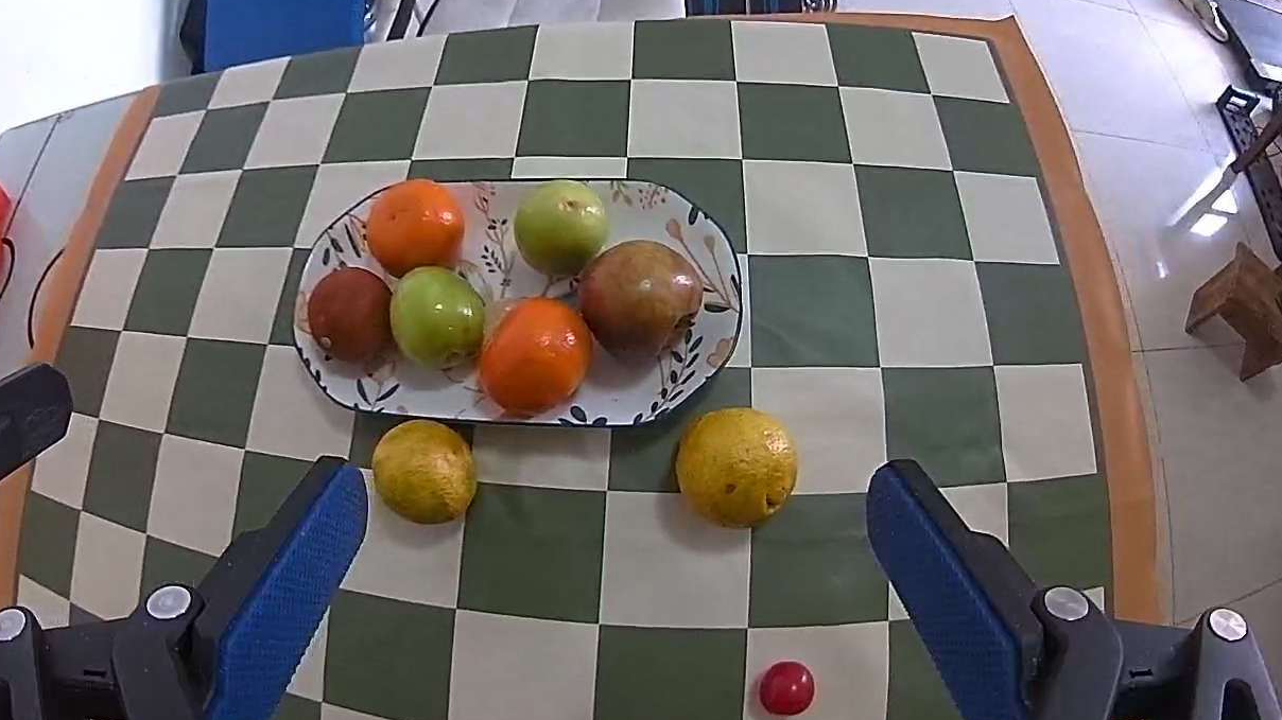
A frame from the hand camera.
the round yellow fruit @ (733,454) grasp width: 5.9 centimetres.
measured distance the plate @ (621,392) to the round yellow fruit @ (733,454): 8.5 centimetres.
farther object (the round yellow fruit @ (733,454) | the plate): The plate.
